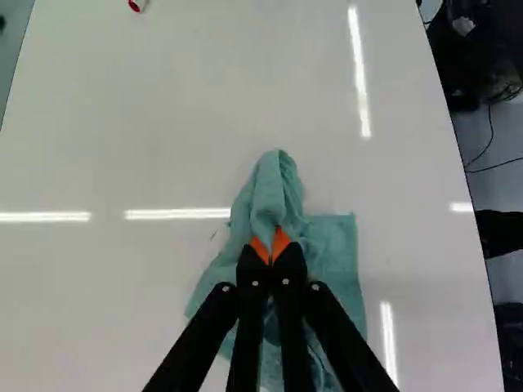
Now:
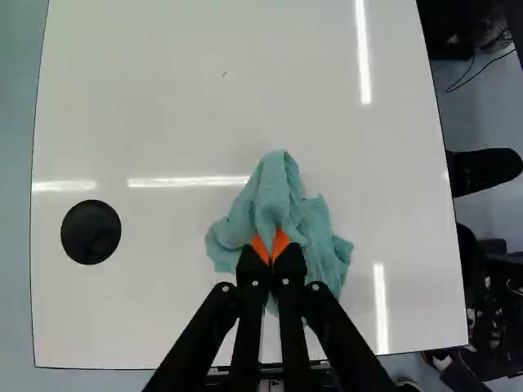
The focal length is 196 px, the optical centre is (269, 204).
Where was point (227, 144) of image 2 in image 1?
hidden
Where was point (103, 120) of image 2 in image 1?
[56, 300]
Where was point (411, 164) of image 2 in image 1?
[458, 365]
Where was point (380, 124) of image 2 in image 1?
[418, 309]
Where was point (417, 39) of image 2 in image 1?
[459, 186]
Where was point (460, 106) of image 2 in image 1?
[468, 159]
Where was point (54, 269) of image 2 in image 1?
out of view
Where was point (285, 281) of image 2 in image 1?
on the gripper
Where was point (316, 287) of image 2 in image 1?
on the gripper
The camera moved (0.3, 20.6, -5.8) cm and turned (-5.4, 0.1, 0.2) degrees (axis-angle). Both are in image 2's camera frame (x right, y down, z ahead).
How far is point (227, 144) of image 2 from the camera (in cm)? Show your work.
Same point in image 1: hidden, so can't triangulate
Depth ≈ 27.2 cm
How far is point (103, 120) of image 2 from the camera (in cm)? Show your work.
Same point in image 1: (56, 300)
Lens distortion: too large to triangulate
Depth ≈ 27.2 cm
